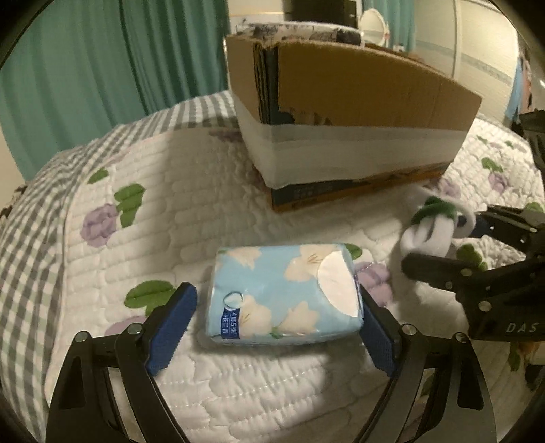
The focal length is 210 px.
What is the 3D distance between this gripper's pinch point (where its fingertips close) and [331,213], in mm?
59

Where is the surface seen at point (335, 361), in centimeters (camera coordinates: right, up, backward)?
(2.9, -6.3, -8.0)

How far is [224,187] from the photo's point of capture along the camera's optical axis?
0.140 metres

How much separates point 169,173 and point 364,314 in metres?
0.158

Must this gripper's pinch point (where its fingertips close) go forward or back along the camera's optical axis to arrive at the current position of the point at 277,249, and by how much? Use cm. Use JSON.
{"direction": "back", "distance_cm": 3.4}

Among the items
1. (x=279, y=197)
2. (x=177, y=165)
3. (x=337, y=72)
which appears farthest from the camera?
(x=177, y=165)

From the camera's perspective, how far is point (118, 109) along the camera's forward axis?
2.875 ft

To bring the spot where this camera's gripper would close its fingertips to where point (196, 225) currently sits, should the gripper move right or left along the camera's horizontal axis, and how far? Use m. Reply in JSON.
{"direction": "left", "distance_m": 0.046}

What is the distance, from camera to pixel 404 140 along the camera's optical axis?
100mm

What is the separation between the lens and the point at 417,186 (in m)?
0.149

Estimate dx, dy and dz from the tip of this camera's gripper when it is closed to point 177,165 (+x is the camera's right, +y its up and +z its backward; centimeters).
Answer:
(-7.5, 8.3, -1.8)

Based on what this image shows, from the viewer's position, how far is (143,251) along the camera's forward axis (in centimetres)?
11.0

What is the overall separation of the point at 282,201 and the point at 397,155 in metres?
0.081

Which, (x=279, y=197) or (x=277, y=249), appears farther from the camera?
(x=279, y=197)

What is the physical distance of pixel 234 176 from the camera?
0.148m

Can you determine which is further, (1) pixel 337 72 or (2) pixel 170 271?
(2) pixel 170 271

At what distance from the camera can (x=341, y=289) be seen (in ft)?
0.273

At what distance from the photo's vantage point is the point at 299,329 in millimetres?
74

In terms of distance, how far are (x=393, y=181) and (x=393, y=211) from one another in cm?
2.4

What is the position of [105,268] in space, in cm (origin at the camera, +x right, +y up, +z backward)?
(-10.7, -2.7, -10.1)

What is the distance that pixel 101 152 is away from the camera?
19.4 cm

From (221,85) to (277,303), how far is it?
2.035 m

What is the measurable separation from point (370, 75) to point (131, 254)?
158mm

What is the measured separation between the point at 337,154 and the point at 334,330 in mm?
83

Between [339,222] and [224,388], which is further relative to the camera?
[339,222]

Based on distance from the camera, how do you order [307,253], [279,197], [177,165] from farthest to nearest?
[177,165]
[279,197]
[307,253]

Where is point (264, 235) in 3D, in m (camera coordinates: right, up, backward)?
(-0.005, -0.005, -0.122)
